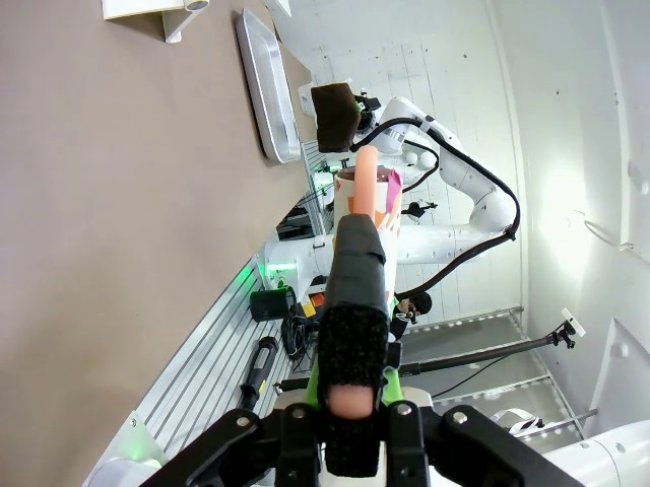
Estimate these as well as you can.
Q: Please report the distance between the lens and point (452, 298).
(A) 4.2 m
(B) 2.6 m
A: A
Q: Please report the distance between the lens and point (522, 142).
(A) 26.7 m
(B) 6.6 m
(C) 13.3 m
(D) 3.3 m
A: D
Q: Please report the distance between the lens and point (401, 47).
(A) 3.3 m
(B) 6.1 m
A: A
Q: Please report the distance between the lens and point (459, 294).
(A) 6.9 m
(B) 11.4 m
(C) 4.1 m
(D) 18.9 m
A: C
Q: Please report the distance between the lens and point (609, 211).
(A) 4.2 m
(B) 2.0 m
(C) 0.9 m
A: B
Q: Please report the distance between the lens and point (33, 61).
(A) 0.3 m
(B) 0.2 m
A: B
Q: distance camera point (128, 355)
A rough figure will do.
A: 0.3 m.
Q: need distance point (452, 298) to point (609, 211)
(A) 10.3 m
(B) 6.3 m
(C) 3.9 m
(D) 2.4 m
A: D
